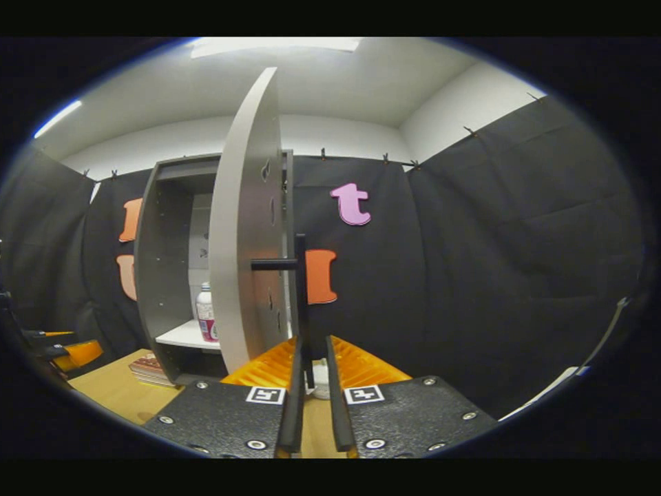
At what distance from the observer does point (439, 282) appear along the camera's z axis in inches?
38.32

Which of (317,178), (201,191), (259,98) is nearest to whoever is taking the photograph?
(259,98)

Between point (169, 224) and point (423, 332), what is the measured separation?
125.3cm

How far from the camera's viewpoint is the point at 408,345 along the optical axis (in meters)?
0.970

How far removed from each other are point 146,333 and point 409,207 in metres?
1.258

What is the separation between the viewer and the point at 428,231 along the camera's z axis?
41.89 inches

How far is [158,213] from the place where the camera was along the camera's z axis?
1.606 ft

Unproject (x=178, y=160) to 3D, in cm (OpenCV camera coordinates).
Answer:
(-46.1, -31.7, 50.6)

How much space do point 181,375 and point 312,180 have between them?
43.41 inches

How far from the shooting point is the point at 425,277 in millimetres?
1045

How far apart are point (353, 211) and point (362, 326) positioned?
61.1cm

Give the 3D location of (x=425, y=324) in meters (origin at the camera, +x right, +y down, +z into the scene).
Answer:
(0.506, 0.450, 1.010)

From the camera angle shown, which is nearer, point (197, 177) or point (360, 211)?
point (197, 177)

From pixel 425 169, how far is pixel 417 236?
18.37 inches

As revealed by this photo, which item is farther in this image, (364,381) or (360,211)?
(360,211)

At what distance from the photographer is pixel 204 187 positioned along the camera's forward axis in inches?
26.26

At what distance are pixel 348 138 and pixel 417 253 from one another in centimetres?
160.5

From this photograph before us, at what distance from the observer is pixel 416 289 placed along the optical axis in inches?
40.08

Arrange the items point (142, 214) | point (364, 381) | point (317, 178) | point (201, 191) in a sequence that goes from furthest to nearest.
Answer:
1. point (317, 178)
2. point (201, 191)
3. point (142, 214)
4. point (364, 381)

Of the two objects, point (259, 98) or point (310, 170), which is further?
point (310, 170)

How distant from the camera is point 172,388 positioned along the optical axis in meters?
0.413

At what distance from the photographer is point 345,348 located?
0.399 feet

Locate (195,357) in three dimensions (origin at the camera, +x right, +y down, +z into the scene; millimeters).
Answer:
(-551, 518, 676)
